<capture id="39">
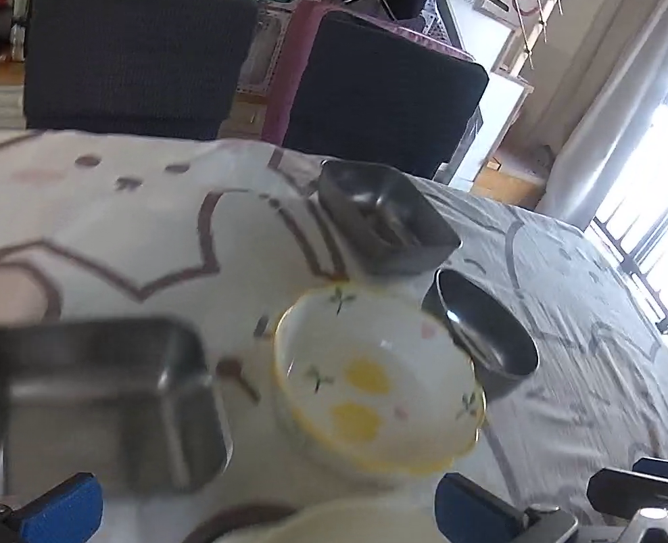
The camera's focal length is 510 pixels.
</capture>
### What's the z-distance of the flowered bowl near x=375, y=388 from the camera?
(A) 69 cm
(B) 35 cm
B

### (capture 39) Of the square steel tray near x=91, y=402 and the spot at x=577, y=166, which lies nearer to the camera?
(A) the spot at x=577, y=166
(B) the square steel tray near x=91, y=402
B

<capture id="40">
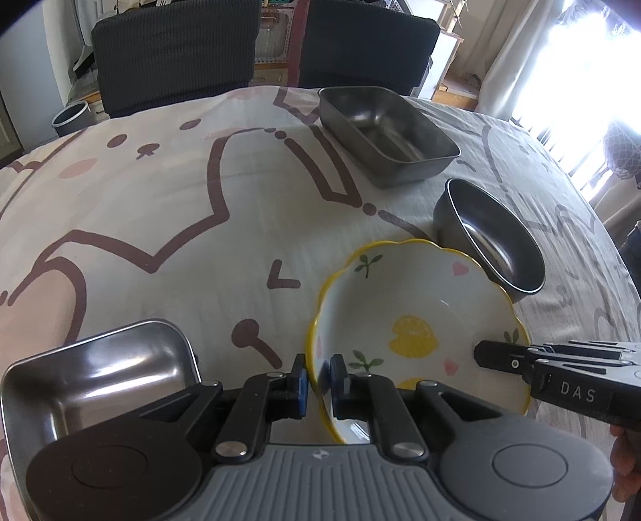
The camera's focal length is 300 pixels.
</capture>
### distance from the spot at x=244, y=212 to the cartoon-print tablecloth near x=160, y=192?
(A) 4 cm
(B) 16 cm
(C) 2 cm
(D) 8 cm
D

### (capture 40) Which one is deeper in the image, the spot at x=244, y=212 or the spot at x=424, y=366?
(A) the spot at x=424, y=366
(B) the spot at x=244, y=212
B

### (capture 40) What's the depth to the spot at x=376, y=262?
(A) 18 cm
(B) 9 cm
A

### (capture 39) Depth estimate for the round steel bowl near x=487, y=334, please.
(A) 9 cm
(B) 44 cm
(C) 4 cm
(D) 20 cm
B

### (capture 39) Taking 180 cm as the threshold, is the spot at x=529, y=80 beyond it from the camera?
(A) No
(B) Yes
B

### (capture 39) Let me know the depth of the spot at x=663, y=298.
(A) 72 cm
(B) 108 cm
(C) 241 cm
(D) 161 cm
C

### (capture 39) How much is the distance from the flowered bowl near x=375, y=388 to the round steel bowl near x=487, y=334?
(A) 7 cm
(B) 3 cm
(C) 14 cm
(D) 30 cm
C

